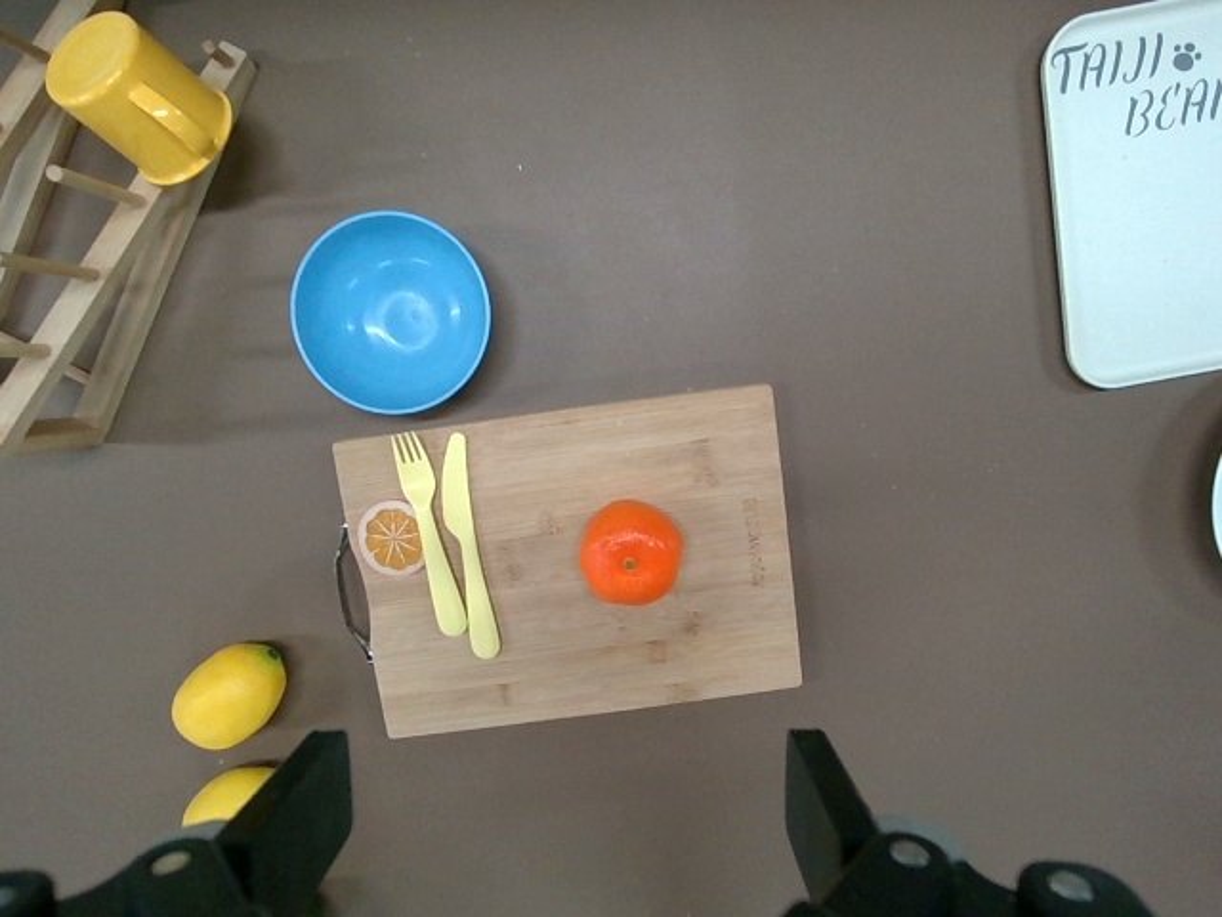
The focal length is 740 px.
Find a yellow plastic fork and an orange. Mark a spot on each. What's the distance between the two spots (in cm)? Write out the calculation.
Yellow plastic fork: pixel (417, 482), depth ≈ 54.4 cm
Orange: pixel (634, 543), depth ≈ 49.8 cm
Gap in the image plane ≈ 16.4 cm
Depth gap = 54.4 - 49.8 = 4.6 cm
Total distance = √(gap in the image plane² + depth gap²) = √(16.4² + 4.6²) = 17.0 cm
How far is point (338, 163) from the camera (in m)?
0.53
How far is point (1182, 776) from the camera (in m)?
0.60
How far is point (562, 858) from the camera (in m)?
0.60
